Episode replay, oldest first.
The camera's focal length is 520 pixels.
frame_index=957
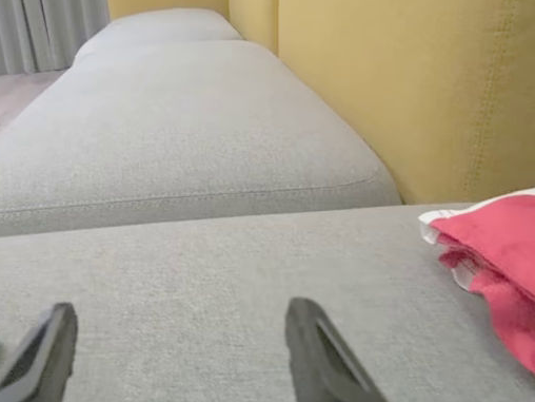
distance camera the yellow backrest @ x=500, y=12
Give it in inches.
20.2

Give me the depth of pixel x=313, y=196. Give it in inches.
22.4

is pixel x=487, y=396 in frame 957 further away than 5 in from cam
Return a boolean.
true

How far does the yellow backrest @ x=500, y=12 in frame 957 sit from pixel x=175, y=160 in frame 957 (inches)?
13.1

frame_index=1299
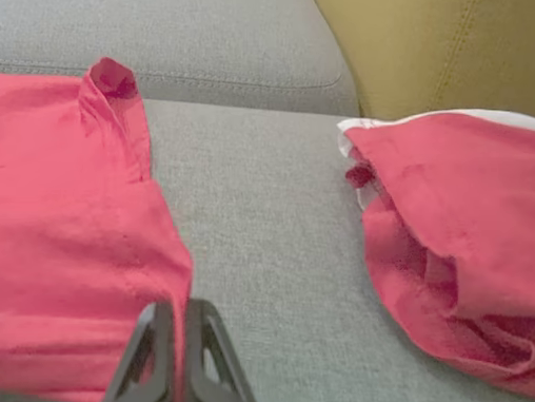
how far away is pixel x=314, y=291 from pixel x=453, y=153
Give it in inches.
3.3

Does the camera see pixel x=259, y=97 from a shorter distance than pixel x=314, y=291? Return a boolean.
false

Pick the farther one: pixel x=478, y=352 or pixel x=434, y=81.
pixel x=434, y=81

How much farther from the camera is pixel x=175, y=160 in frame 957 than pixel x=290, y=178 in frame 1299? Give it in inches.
12.4

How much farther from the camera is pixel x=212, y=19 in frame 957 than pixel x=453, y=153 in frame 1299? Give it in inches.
73.0

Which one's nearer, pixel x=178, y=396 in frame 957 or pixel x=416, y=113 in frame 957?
pixel x=178, y=396 in frame 957

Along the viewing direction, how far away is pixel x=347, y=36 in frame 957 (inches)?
34.4

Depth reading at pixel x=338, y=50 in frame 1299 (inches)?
24.2

